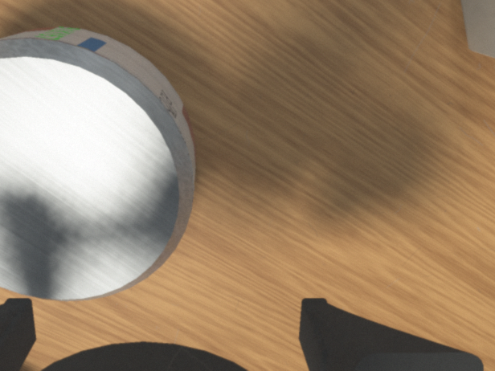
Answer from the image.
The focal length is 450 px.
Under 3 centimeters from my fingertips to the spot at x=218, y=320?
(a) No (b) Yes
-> a
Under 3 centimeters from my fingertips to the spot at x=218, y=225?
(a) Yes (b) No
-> b
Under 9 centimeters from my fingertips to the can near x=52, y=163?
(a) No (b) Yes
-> b
